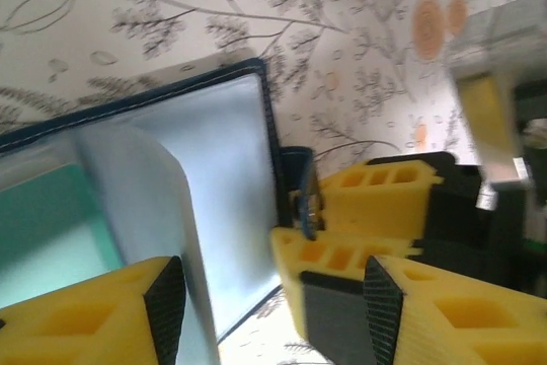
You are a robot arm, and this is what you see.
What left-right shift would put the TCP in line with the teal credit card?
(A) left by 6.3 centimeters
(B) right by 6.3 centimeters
(A) left by 6.3 centimeters

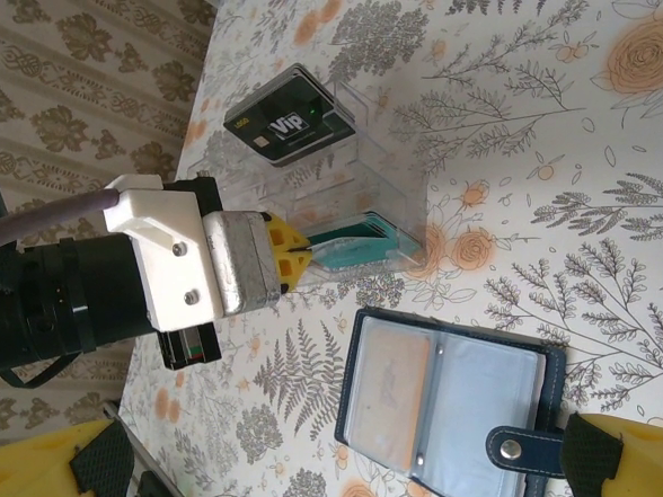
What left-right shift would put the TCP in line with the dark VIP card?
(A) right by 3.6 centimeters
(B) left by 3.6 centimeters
(B) left by 3.6 centimeters

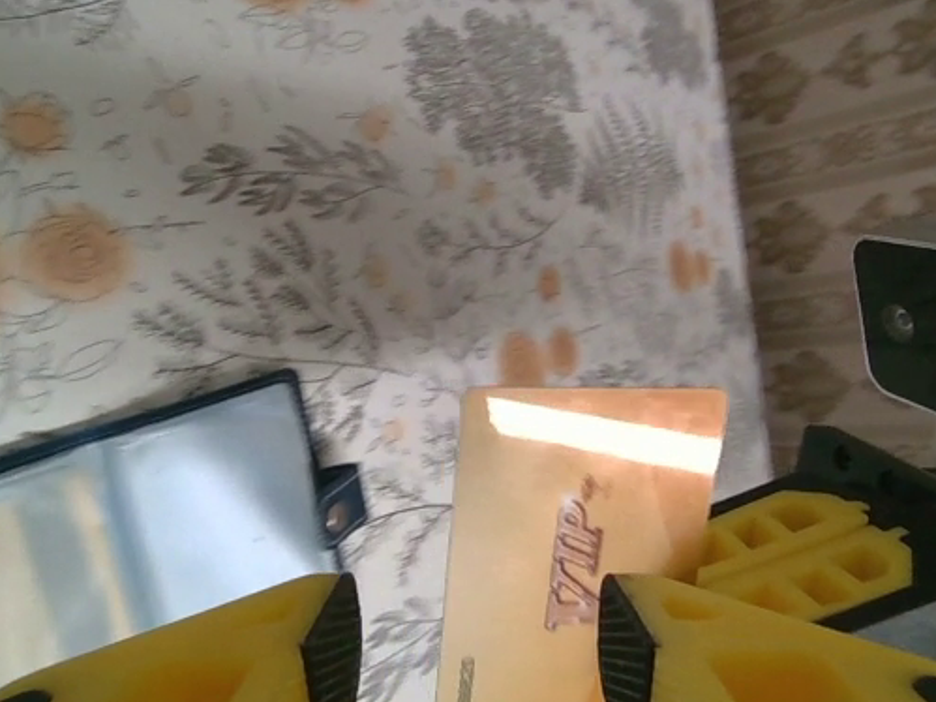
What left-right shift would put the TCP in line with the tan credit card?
right by 2.0 centimeters

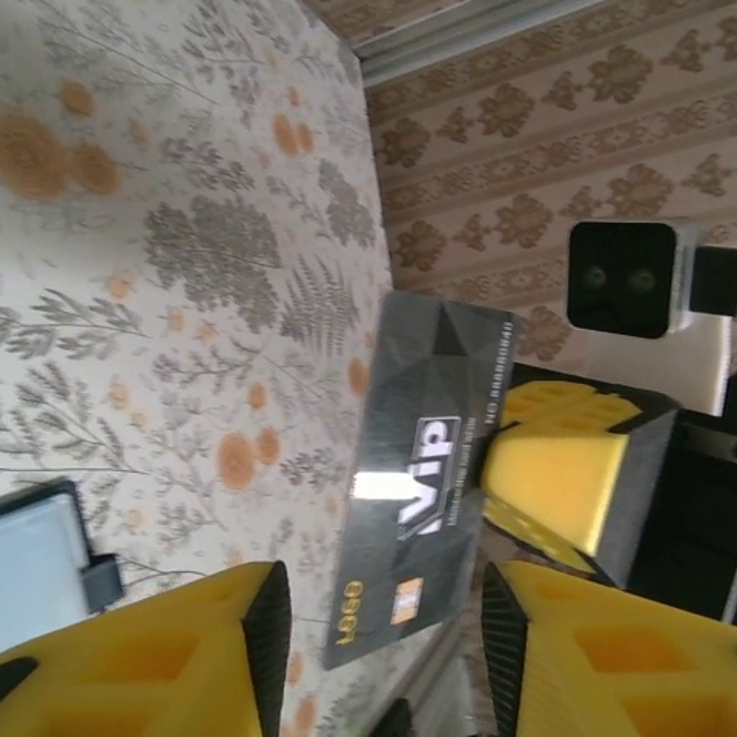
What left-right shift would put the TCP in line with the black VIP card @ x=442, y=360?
right by 1.4 centimeters

